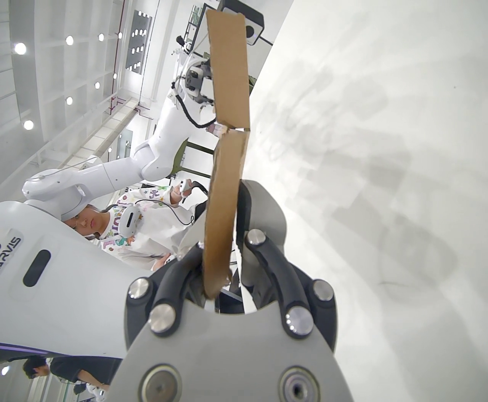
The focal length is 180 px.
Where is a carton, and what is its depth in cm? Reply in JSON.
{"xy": [226, 114], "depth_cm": 8.7}
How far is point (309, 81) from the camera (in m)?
0.345
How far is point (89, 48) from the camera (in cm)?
400.0
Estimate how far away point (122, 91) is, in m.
5.591
